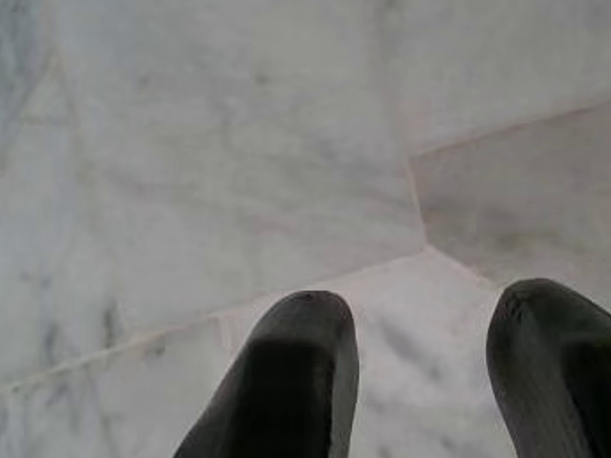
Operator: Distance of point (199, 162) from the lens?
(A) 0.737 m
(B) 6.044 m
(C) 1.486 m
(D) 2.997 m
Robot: A
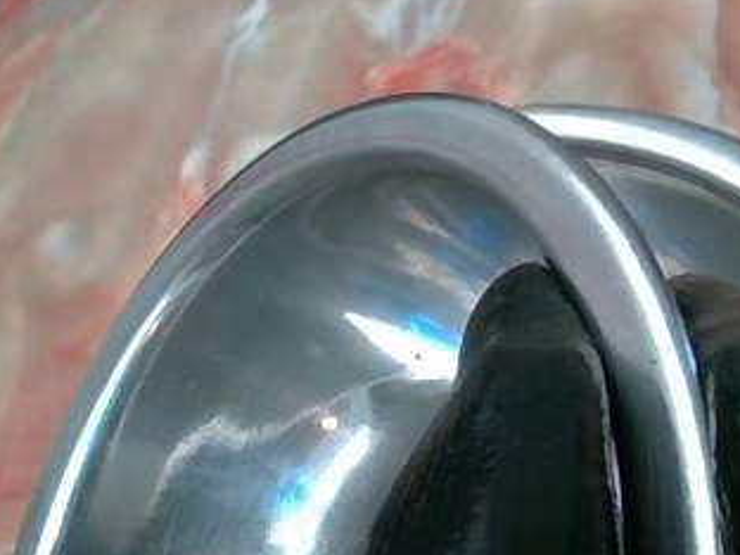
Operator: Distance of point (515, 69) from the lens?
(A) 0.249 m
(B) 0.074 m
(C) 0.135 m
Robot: A
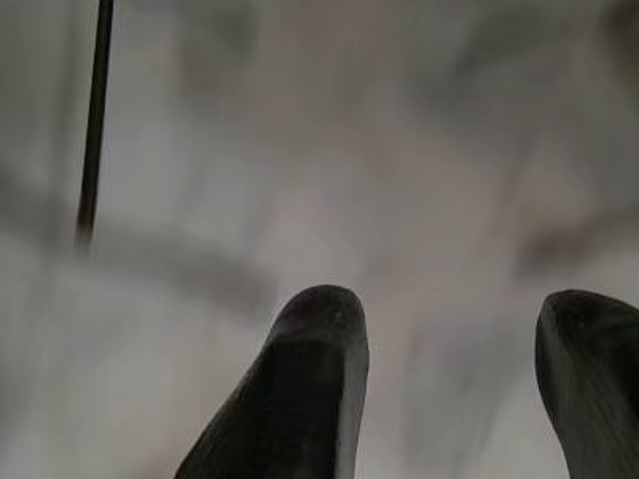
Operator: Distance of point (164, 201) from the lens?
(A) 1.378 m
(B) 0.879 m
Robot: B
